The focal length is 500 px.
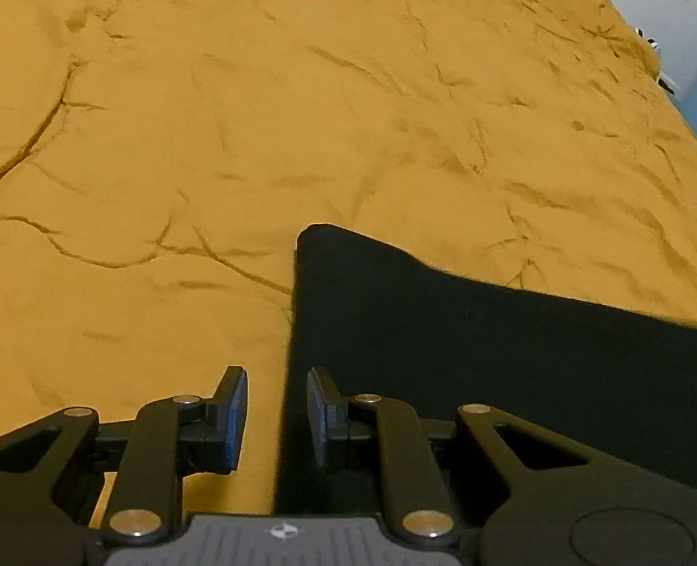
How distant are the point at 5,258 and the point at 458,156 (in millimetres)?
339

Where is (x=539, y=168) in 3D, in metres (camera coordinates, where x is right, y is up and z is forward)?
(0.183, 0.104, 0.436)

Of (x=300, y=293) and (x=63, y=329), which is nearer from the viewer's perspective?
(x=63, y=329)

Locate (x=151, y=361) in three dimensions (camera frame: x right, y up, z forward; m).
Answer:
(-0.081, -0.034, 0.194)

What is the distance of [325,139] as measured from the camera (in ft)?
1.12

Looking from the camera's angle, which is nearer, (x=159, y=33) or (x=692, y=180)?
(x=159, y=33)

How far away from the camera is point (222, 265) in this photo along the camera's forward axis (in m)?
0.25

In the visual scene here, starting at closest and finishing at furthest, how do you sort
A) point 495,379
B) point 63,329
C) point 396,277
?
point 63,329, point 495,379, point 396,277

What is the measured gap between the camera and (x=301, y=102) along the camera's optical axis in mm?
364

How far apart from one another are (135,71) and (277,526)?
358mm

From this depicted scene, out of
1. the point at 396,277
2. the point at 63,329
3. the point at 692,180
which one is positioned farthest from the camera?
the point at 692,180

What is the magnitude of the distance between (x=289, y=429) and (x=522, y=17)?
0.95 metres

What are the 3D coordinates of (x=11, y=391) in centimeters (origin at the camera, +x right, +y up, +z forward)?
(-12.8, -4.4, 15.7)

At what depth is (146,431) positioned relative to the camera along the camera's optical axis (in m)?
0.09

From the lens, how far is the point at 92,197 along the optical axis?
24.2cm

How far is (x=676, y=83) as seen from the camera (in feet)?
5.79

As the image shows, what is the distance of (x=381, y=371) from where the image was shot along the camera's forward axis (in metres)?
0.21

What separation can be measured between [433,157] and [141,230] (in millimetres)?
235

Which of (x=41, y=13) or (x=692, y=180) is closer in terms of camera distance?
(x=41, y=13)

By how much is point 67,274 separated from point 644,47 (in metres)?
1.50

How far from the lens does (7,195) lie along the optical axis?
0.725 ft

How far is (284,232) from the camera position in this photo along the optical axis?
27.4 centimetres

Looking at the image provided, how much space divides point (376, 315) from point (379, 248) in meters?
0.05
